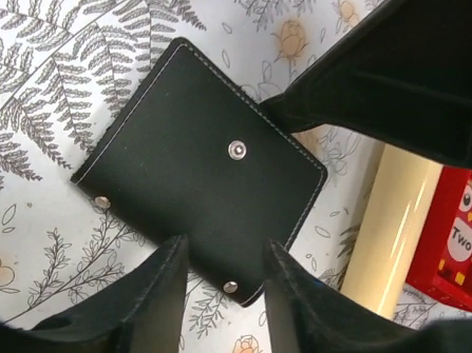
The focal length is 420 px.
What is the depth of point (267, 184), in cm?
20.1
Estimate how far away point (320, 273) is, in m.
0.244
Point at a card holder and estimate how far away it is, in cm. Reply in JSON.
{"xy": [190, 161], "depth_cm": 18.3}
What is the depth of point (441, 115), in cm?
13.9
